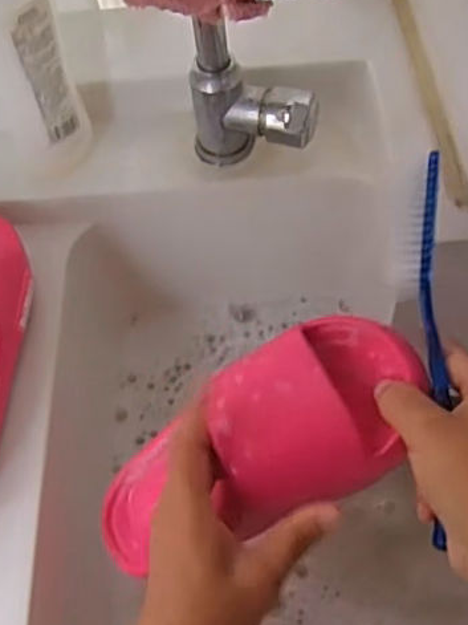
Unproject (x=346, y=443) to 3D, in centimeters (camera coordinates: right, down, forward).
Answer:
(6.1, 7.1, 41.2)

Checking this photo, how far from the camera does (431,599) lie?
555mm

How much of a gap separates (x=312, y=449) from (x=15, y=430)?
21.8 cm

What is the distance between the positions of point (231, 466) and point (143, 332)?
300 mm

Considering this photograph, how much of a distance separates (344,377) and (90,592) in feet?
0.860

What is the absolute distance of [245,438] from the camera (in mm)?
416

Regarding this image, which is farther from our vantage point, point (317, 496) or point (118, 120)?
point (118, 120)

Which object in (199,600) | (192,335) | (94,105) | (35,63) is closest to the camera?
(199,600)

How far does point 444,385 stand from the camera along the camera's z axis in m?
0.417

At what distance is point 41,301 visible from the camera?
57.4cm

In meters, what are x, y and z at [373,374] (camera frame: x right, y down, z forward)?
(0.080, 0.035, 0.433)

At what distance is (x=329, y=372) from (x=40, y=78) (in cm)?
29.8

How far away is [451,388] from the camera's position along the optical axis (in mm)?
416

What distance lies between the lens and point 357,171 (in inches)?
24.28

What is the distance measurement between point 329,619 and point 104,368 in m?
0.265

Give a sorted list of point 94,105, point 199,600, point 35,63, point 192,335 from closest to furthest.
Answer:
point 199,600, point 35,63, point 94,105, point 192,335

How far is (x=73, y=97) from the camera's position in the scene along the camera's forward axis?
1.924 feet

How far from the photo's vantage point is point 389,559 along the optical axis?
579mm

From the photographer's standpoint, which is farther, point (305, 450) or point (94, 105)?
point (94, 105)

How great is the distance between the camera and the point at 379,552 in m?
0.583

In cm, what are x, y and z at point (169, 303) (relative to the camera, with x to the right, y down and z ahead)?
(-6.0, -0.9, 70.3)

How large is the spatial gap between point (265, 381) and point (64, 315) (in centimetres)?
21.2

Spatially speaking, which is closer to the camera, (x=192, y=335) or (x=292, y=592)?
(x=292, y=592)
